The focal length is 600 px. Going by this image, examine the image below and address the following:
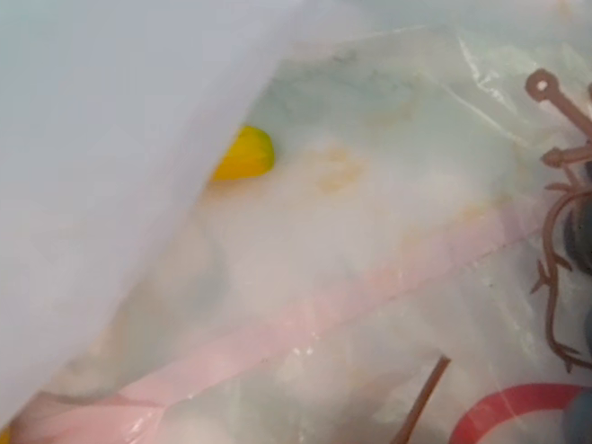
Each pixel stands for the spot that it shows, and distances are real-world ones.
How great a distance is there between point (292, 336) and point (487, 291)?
2.02 inches

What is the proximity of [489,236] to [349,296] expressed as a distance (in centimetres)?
3.9

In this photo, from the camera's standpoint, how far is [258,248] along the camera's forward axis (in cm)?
16.2

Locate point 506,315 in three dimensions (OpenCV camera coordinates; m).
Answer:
(0.054, 0.022, 0.148)

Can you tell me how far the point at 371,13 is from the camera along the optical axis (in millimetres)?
165

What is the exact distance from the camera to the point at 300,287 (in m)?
0.16

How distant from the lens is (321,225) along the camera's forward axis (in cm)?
15.9

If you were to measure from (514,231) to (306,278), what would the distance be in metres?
0.06

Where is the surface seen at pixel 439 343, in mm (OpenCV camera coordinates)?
(38, 29, 150)

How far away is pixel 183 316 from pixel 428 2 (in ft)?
0.34

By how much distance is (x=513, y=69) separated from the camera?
15.6 cm

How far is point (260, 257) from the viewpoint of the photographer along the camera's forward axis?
0.16 m

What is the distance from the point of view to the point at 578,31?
0.15m

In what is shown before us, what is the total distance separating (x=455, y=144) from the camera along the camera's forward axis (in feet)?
0.51

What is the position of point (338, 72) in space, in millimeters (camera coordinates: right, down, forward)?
(13, -37, 164)

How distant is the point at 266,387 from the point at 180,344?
1.01 inches

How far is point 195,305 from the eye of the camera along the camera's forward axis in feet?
0.53
